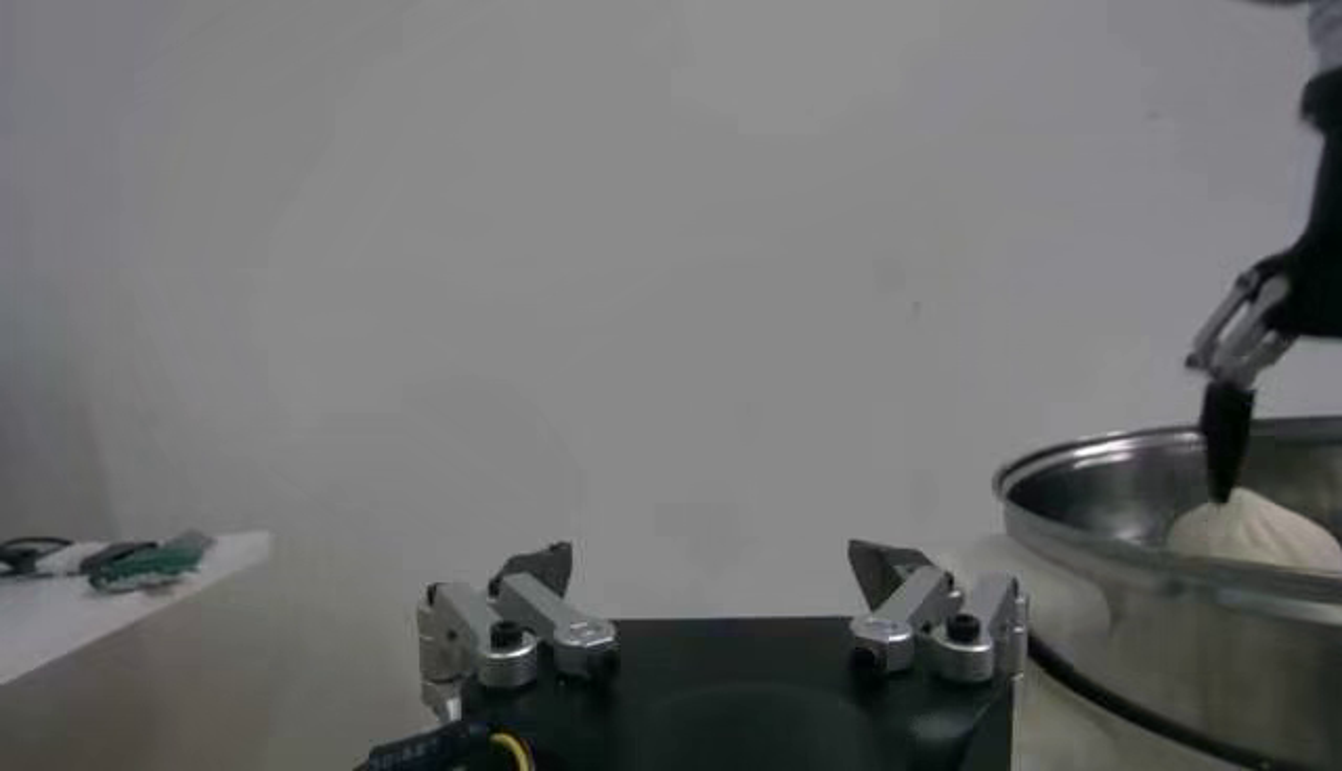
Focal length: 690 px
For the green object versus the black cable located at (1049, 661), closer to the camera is the black cable.
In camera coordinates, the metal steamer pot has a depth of 0.231m.
